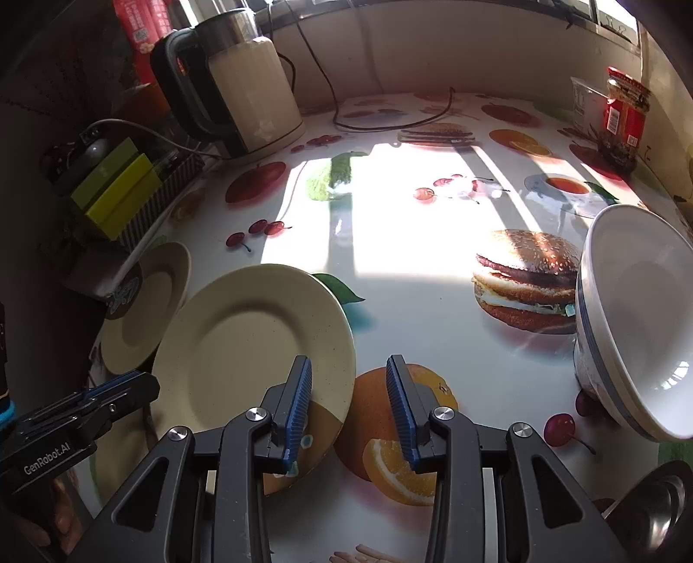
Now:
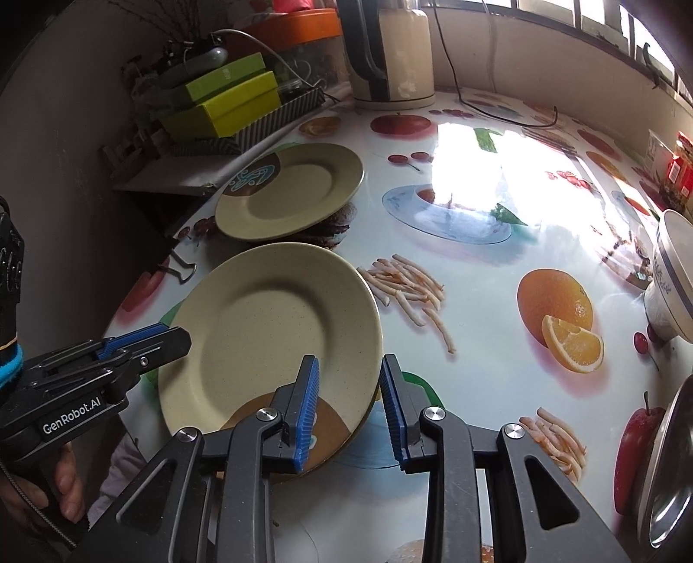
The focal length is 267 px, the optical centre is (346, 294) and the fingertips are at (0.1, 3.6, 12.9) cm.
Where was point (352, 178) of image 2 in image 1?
[181, 286]
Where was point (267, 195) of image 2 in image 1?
[134, 315]
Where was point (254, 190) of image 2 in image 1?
[126, 310]
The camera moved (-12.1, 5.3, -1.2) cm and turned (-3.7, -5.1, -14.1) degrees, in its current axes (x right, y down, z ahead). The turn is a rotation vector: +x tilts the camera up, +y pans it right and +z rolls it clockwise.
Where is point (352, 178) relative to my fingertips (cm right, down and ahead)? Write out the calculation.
Match in image 1: (181, 286)
Lens distortion: too large to triangulate
Estimated depth ≈ 21.7 cm
Right of the camera ≈ 0.6 cm
Down from the camera ≈ -10.1 cm
From the fingertips = (right, down, depth) - fingertips = (0.6, -10.1, 21.7) - (0.1, 3.6, 12.9) = (0.5, -13.7, 8.8) cm
Between the fingers? no
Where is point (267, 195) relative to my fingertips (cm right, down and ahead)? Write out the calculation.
Match in image 1: (134, 315)
Lens distortion: too large to triangulate
Estimated depth ≈ 24.1 cm
Right of the camera ≈ -7.7 cm
Down from the camera ≈ -9.6 cm
From the fingertips = (right, down, depth) - fingertips = (-7.7, -9.6, 24.1) - (0.1, 3.6, 12.9) = (-7.8, -13.2, 11.2) cm
Between the fingers? no
